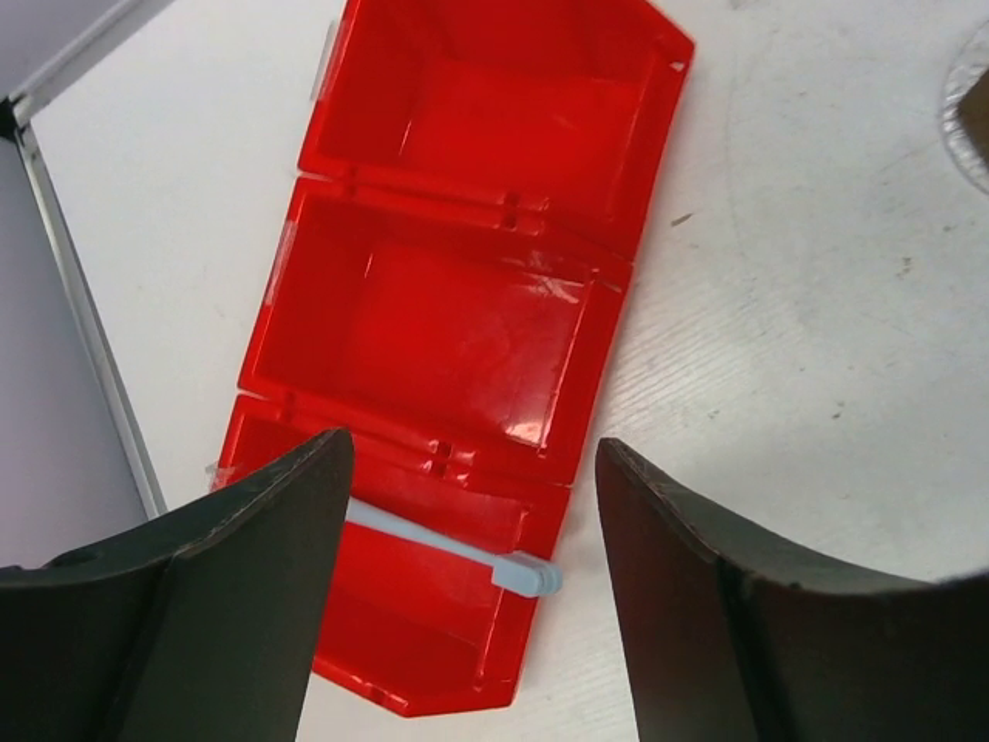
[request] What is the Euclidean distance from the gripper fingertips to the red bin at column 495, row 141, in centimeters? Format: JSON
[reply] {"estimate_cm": 27}
